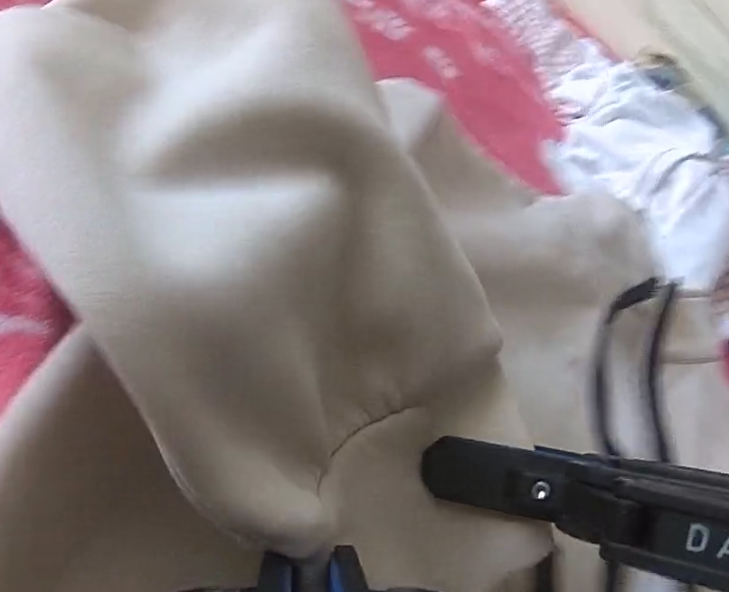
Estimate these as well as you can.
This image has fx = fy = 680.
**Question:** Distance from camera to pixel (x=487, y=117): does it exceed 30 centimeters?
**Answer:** yes

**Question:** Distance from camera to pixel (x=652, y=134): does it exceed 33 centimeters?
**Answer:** yes

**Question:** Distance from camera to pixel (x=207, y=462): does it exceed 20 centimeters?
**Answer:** no

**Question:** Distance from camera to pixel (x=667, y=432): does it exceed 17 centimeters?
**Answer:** yes

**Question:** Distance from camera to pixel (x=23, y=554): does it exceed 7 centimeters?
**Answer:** yes

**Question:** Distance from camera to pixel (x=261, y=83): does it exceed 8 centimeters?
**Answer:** yes

